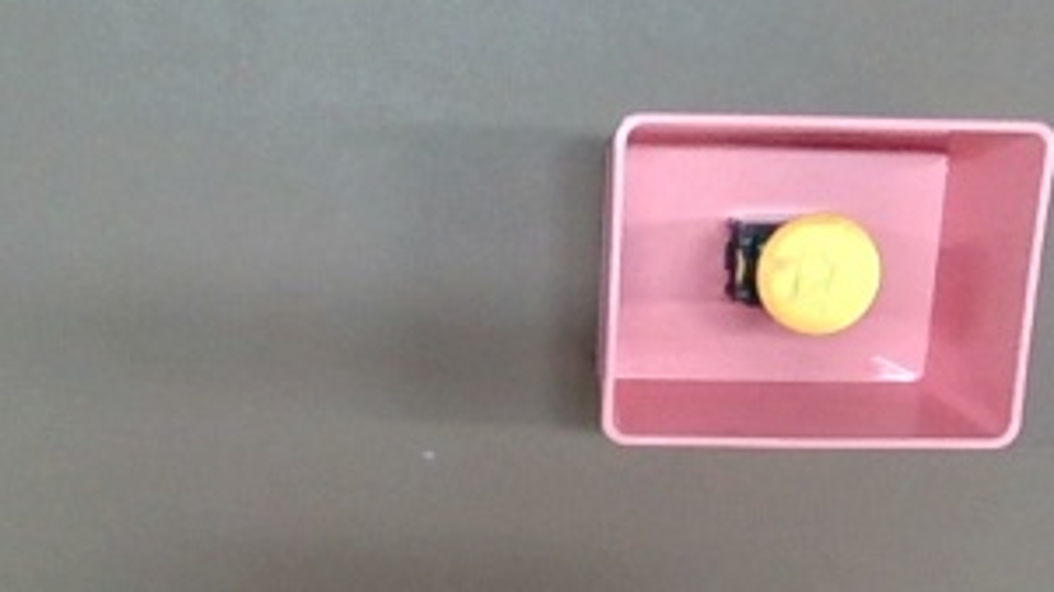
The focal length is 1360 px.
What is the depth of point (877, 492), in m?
0.542
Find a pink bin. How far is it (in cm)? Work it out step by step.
Location: (698, 373)
Edges: (609, 277), (1036, 287)
Span in pixels = √((1036 − 609)² + (287 − 277)²) = 427 px
Real span ≈ 15.1 cm
Distance from the camera = focal length × real span / span in pixels = 1360 × 15.1 / 427 = 48.1 cm
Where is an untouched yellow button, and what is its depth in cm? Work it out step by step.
Location: (824, 264)
Edges: (758, 274), (880, 274)
Span in pixels = 880 − 758 = 122 px
Real span ≈ 4.0 cm
Distance from the camera = focal length × real span / span in pixels = 1360 × 4.0 / 122 = 44.6 cm
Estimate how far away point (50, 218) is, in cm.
50.4
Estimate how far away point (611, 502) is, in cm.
54.0
